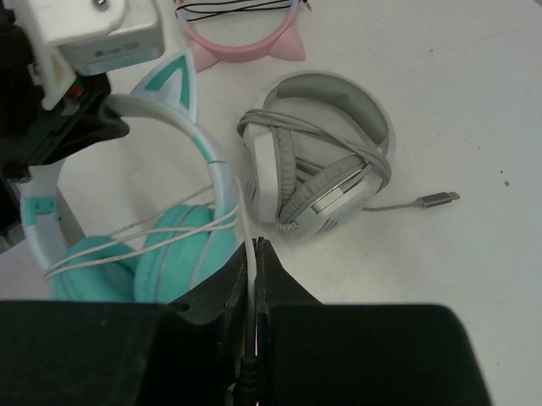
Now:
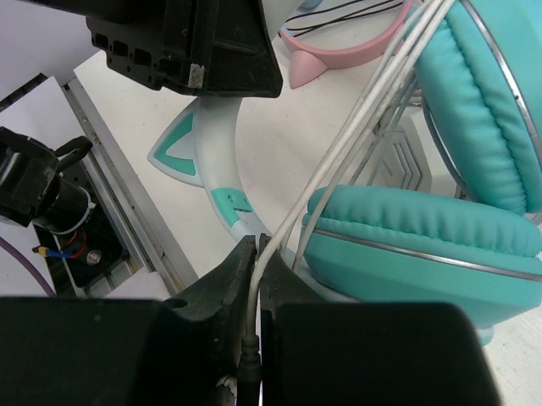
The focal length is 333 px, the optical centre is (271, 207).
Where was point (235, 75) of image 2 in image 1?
[87, 130]
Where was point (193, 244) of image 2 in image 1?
[88, 213]
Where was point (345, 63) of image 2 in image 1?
[234, 59]
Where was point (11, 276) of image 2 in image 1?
out of view
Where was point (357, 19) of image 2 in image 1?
[254, 12]
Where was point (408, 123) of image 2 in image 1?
[254, 143]
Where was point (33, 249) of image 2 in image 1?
out of view
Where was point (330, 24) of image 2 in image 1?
[230, 13]
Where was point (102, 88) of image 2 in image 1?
out of view
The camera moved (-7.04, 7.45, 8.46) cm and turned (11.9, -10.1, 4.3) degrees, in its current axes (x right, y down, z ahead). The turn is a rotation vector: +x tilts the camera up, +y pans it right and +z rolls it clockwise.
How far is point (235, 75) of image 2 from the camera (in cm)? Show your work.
Match in image 1: (87, 130)
Lens distortion: small
Without the rotation = (87, 130) rotated by (-11.9, 10.1, -4.3) degrees = (158, 214)
Disparity in y = 214 - 75 = 139 px
Pixels from centre = 214 - 207 = 7 px
Depth = (focal length · move down - pixels from centre · move ahead) / disparity = (333 · 7.45 - 7 · 8.46) / 139 = (2480.85 - 59.22) / 139 = 2421.63 / 139 = 17.4 cm
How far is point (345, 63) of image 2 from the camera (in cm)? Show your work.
Match in image 1: (234, 59)
Lens distortion: small
Without the rotation = (234, 59) rotated by (-11.9, 10.1, -4.3) degrees = (286, 137)
Disparity in y = 137 - 63 = 74 px
Pixels from centre = 137 - 207 = -70 px
Depth = (focal length · move down - pixels from centre · move ahead) / disparity = (333 · 7.45 - (-70) · 8.46) / 74 = (2480.85 - (-592.2)) / 74 = 3073.05 / 74 = 41.5 cm
